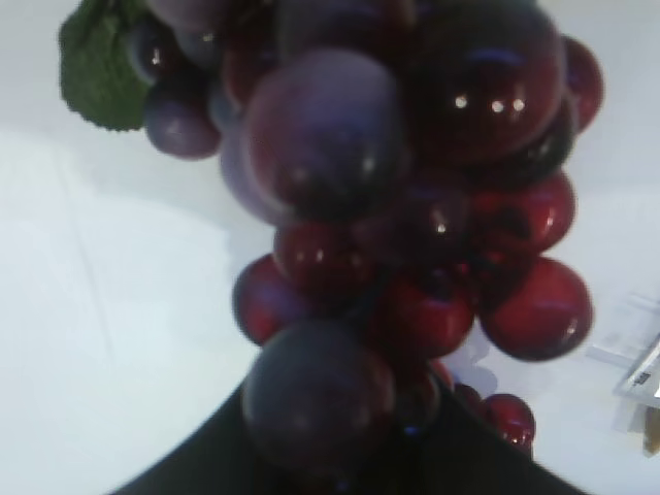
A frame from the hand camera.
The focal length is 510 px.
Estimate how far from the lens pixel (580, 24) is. The camera is 6 in from pixel (580, 24).
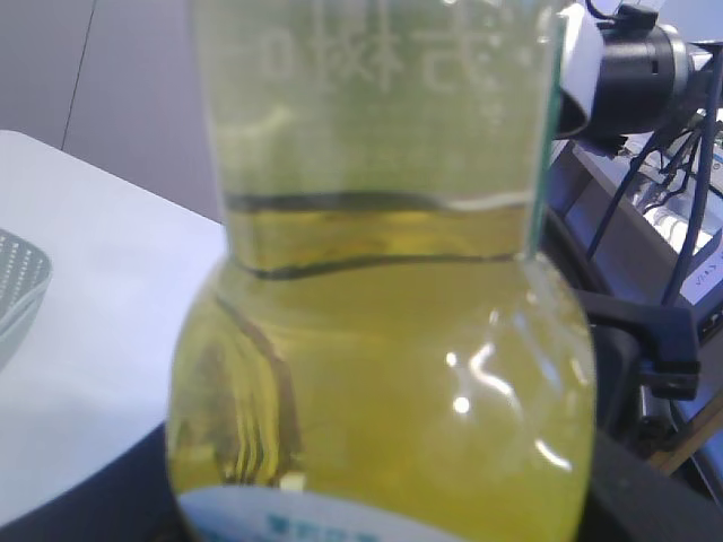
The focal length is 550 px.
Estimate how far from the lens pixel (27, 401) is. The camera is 17 in from pixel (27, 401).
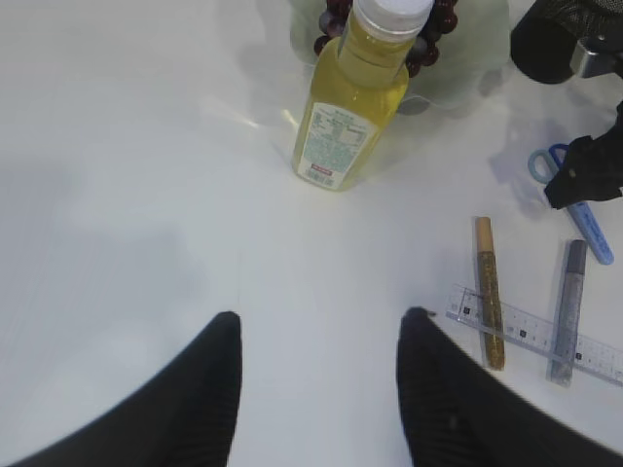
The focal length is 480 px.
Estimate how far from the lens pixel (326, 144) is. The camera is 14 in from pixel (326, 144).
